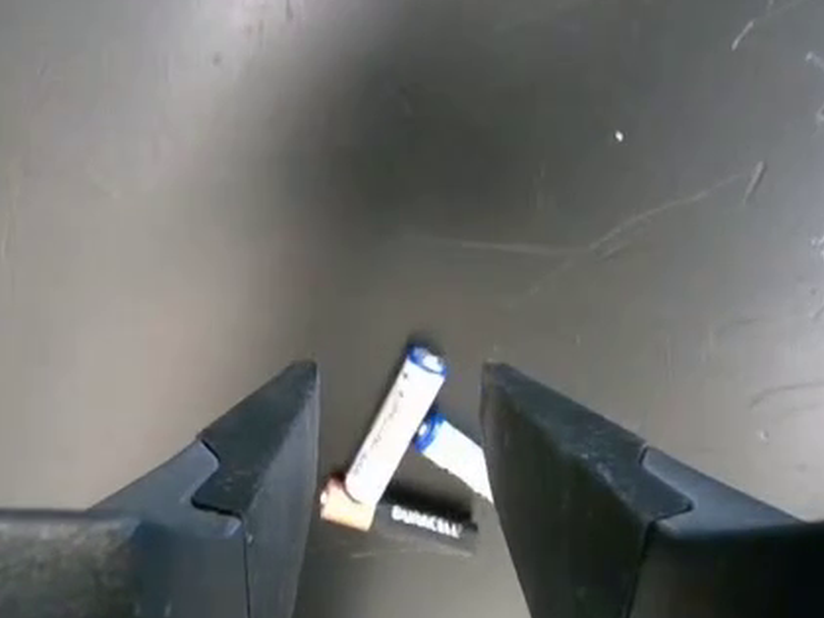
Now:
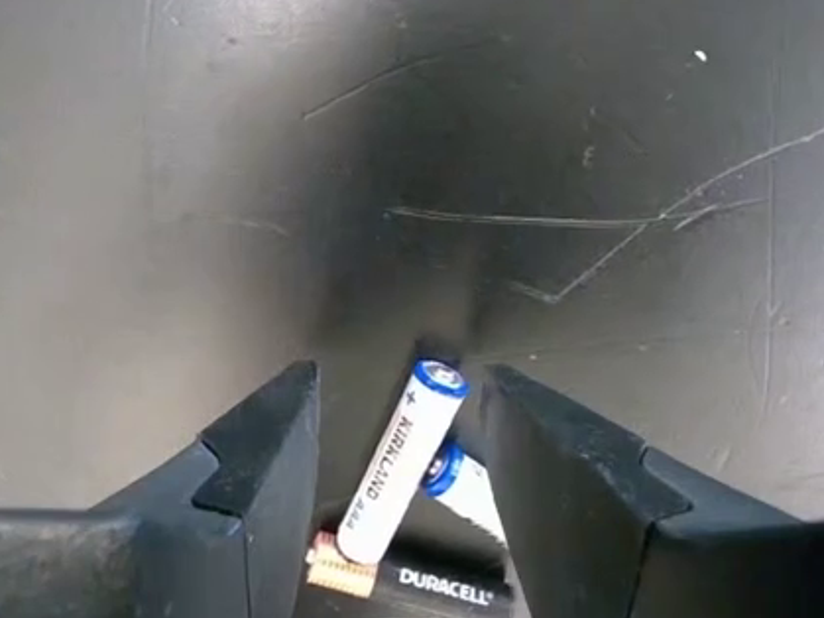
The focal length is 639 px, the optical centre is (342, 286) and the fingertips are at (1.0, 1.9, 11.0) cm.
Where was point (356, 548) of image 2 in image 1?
[360, 490]
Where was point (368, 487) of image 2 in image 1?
[371, 443]
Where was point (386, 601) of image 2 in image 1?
[381, 533]
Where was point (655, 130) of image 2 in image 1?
[585, 185]
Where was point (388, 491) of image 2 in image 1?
[386, 446]
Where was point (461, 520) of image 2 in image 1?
[440, 470]
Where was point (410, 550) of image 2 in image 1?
[400, 494]
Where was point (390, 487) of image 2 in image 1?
[387, 443]
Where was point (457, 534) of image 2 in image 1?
[437, 481]
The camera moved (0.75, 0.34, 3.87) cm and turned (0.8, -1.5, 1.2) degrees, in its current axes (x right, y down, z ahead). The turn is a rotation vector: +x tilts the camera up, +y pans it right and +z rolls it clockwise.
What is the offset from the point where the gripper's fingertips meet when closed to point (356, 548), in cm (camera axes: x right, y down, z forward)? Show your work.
Same point in image 1: (360, 490)
Lens distortion: small
With the camera's turn undone = (360, 490) rotated by (-0.8, 1.5, -1.2) degrees = (381, 500)
Disparity in y = 500 - 548 = -48 px
Pixels from centre = 500 - 286 = 214 px
Depth = (focal length * move down - pixels from centre * move ahead) / disparity = (639 * 0.34 - 214 * 3.87) / (-48) = (217.26 - 828.18) / (-48) = -610.92 / (-48) = 12.7 cm
Right of the camera = (x - centre x) * depth / focal length = (356 - 342) * 12.7 / 639 = 0.3 cm
Down from the camera = (y - centre y) * depth / focal length = (548 - 286) * 12.7 / 639 = 5.2 cm
From the fingertips = (right, down, depth) - fingertips = (0.3, 5.2, 12.7) - (1.0, 1.9, 11.0) = (-0.7, 3.3, 1.7) cm
Between the fingers? no
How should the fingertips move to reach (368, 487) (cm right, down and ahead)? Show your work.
Same point in image 1: (371, 443)
Lens distortion: small
With the camera's turn undone = (371, 443) rotated by (-0.8, 1.5, -1.2) degrees = (391, 452)
Disparity in y = 452 - 487 = -35 px
Pixels from centre = 452 - 286 = 166 px
Depth = (focal length * move down - pixels from centre * move ahead) / disparity = (639 * 0.34 - 166 * 3.87) / (-35) = (217.26 - 642.42) / (-35) = -425.16 / (-35) = 12.1 cm
Right of the camera = (x - centre x) * depth / focal length = (368 - 342) * 12.1 / 639 = 0.5 cm
Down from the camera = (y - centre y) * depth / focal length = (487 - 286) * 12.1 / 639 = 3.8 cm
From the fingertips = (right, down, depth) - fingertips = (0.5, 3.8, 12.1) - (1.0, 1.9, 11.0) = (-0.5, 1.9, 1.1) cm
Between the fingers? no
